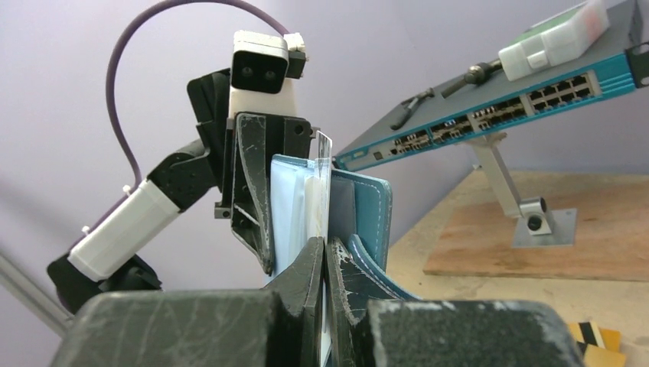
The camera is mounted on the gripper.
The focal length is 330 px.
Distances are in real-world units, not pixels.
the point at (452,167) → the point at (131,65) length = 857 millimeters
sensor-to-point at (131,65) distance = 665 millimeters
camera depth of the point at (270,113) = 283 millimeters
